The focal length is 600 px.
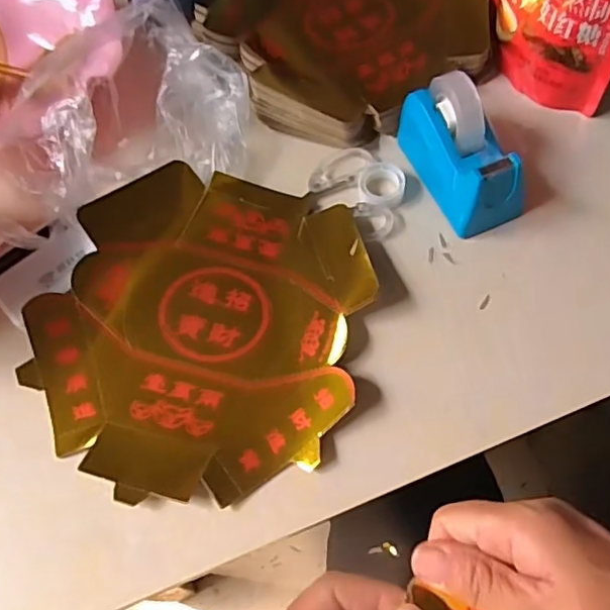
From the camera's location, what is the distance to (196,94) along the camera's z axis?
0.506m

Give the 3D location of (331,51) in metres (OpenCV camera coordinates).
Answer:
(0.024, -0.218, 0.535)

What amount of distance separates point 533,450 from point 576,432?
0.229 feet

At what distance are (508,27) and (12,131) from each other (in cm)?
38.5

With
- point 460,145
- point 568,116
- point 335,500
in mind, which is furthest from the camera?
point 568,116

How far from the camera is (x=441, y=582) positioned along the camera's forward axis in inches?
9.91

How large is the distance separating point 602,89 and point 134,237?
1.230 ft

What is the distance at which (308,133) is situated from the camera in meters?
0.495

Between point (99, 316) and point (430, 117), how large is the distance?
276 millimetres

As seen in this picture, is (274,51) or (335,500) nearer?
(335,500)

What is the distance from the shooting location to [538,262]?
432 millimetres

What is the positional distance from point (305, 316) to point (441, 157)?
0.152 m

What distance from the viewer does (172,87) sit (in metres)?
0.500

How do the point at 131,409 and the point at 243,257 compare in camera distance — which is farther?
the point at 243,257

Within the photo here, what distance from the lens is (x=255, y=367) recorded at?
0.418 m

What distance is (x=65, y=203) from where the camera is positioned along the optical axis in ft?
1.454

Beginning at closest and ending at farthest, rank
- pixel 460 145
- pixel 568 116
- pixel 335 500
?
pixel 335 500 < pixel 460 145 < pixel 568 116

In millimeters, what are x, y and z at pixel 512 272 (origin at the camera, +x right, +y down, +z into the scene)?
(152, -24, 431)

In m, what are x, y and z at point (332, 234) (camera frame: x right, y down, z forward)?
(0.021, -0.051, 0.447)

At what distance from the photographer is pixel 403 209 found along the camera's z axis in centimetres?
46.8

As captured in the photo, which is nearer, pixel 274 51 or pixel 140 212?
pixel 140 212

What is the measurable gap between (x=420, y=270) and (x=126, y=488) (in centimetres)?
24.9

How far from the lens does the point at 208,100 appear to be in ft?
1.661
